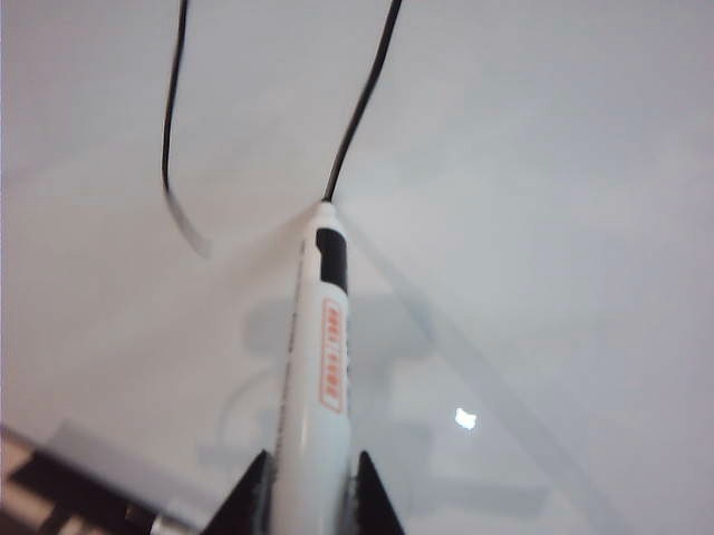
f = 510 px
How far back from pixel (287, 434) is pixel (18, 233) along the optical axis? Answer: 19.2 centimetres
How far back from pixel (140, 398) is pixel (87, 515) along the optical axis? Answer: 13.4 centimetres
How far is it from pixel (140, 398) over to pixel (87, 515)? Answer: 22.3 centimetres
